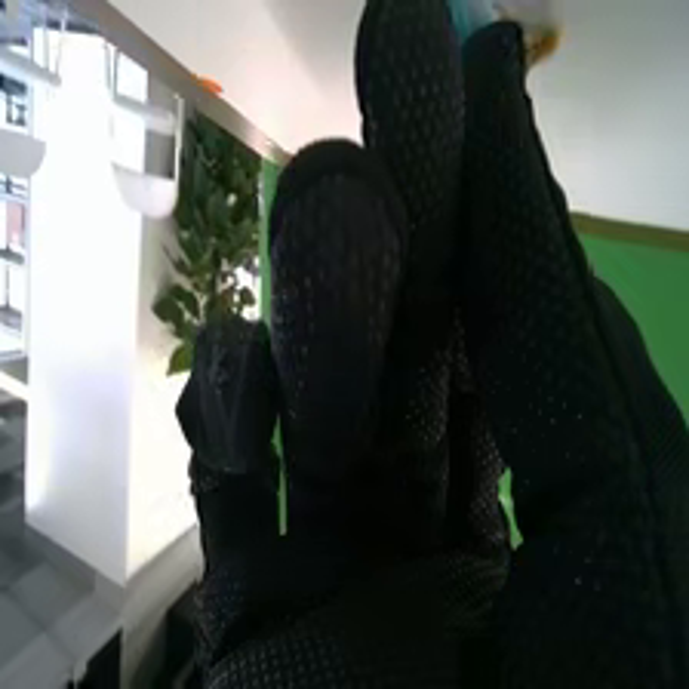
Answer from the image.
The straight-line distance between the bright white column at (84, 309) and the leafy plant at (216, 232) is 1.0 metres.
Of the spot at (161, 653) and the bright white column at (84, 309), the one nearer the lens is the bright white column at (84, 309).
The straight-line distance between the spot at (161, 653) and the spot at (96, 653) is 0.6 metres.
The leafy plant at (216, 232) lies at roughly 2.6 metres from the camera.
